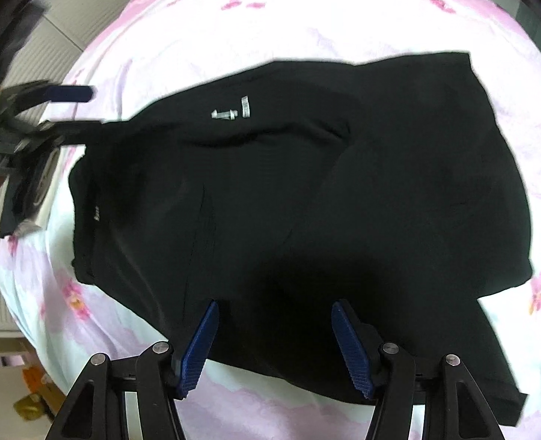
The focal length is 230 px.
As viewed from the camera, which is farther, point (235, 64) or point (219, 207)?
point (235, 64)

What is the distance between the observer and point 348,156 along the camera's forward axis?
0.156 meters

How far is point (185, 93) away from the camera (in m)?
0.198

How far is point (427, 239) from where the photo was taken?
0.135 meters

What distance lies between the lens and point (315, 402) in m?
0.147

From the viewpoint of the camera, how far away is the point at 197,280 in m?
0.166

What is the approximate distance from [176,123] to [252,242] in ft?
0.433

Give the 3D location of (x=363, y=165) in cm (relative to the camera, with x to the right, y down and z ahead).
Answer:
(6.6, -3.9, 15.2)

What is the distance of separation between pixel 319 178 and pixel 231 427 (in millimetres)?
245

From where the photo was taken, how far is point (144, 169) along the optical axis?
192mm

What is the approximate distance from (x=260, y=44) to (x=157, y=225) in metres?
0.230

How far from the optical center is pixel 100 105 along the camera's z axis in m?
0.303

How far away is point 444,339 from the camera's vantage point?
120 millimetres

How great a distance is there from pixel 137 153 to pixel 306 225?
0.573ft

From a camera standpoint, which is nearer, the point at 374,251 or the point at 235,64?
the point at 374,251

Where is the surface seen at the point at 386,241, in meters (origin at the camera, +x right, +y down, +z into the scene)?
(0.077, 0.013, 0.141)

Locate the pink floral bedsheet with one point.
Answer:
(234,33)

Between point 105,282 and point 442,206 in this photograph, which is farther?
point 105,282
